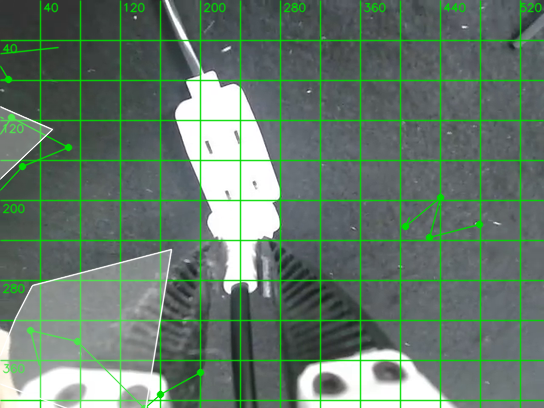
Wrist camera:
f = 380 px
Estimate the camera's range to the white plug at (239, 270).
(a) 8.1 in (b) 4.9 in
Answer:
(b)
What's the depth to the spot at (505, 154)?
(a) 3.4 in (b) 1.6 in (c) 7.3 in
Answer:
(c)
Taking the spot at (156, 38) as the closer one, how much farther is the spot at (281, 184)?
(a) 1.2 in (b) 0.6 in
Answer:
(a)
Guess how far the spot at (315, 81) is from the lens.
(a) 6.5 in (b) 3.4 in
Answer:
(a)
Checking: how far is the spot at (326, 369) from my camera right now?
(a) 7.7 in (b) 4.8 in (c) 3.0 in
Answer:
(c)
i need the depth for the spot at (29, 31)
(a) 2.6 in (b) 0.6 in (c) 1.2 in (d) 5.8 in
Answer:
(d)
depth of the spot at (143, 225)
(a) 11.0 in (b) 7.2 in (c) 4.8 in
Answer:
(b)
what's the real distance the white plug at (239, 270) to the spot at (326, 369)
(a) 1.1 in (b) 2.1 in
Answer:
(b)
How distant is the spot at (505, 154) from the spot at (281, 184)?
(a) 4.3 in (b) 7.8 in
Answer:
(a)
